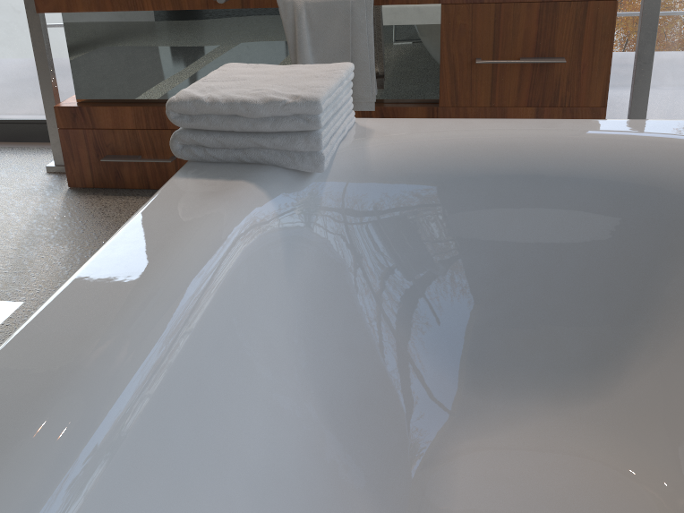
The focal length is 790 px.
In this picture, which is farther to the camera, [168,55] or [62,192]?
[62,192]

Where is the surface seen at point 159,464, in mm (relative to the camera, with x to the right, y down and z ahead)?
(-200, 228, 867)

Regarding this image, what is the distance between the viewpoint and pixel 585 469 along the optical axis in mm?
1402

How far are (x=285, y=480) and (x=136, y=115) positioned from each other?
1.89 metres

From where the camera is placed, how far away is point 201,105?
4.67 ft

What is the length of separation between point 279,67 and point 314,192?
34 cm

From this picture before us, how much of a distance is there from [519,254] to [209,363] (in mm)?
763

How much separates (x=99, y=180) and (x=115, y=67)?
41 cm

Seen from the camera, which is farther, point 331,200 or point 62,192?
point 62,192

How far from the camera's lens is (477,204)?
1.56 meters

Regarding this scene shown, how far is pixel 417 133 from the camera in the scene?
1.61 m

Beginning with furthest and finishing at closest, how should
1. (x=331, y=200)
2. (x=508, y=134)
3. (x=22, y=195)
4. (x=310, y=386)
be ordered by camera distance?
(x=22, y=195) > (x=508, y=134) > (x=331, y=200) > (x=310, y=386)

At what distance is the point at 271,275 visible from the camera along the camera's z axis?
1306 millimetres

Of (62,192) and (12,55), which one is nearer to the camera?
(62,192)

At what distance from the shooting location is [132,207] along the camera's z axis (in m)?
2.68

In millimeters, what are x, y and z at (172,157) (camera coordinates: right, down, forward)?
(-592, -347, 2741)

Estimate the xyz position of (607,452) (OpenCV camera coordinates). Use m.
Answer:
(0.47, 0.35, 1.43)

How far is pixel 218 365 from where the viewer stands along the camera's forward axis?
3.47 ft

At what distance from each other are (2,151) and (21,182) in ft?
1.52

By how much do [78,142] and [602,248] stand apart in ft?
6.38

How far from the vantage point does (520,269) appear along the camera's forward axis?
157 centimetres

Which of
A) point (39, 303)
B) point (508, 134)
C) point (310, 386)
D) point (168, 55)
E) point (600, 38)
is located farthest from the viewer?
point (168, 55)

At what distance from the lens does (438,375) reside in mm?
1525
